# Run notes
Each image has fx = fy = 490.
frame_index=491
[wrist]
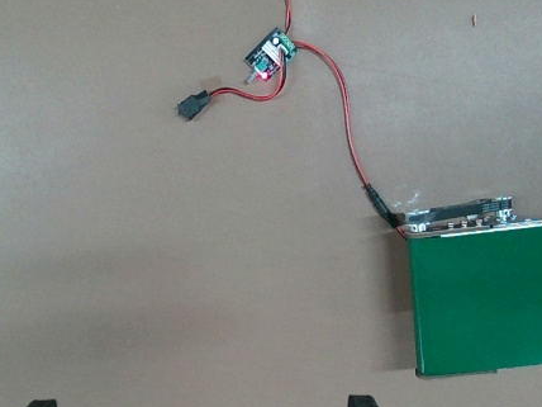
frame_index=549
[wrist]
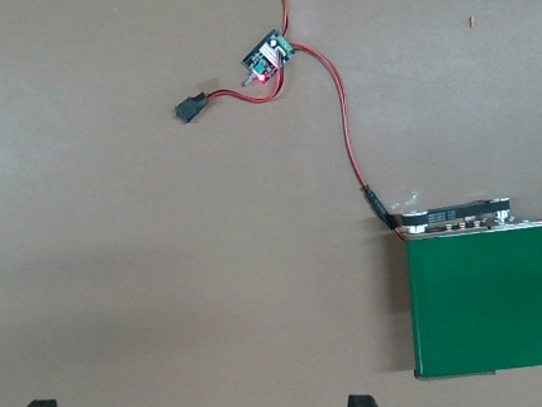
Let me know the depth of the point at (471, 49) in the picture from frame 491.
about 562 mm
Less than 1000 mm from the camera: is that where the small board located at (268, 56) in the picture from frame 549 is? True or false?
true
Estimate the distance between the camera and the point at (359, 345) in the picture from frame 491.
about 590 mm
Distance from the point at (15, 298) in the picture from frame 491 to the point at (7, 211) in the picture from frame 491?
about 107 mm
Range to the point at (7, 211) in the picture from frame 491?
about 563 mm
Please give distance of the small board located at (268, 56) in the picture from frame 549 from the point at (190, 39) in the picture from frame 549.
about 91 mm
